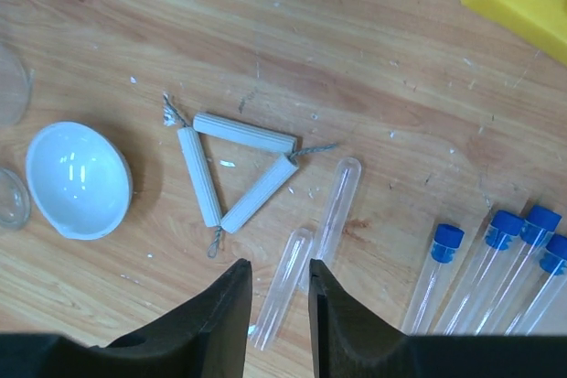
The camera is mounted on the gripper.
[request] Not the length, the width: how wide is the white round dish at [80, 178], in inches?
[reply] 2.6 in
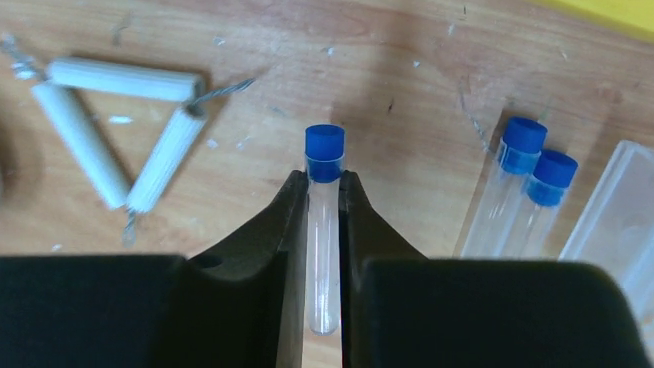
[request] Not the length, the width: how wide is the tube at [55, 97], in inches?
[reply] 0.5 in
